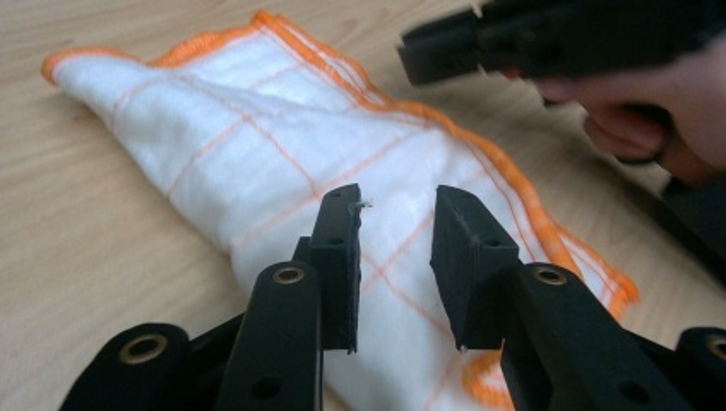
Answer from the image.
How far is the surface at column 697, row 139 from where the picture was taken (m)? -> roughly 0.178 m
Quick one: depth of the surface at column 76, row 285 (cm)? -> roughly 13.6 cm
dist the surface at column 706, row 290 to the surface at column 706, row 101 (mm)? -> roughly 104 mm
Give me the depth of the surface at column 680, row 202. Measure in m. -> roughly 0.203 m
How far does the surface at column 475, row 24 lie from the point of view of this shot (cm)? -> roughly 18.7 cm
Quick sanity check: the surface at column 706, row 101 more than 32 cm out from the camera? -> no
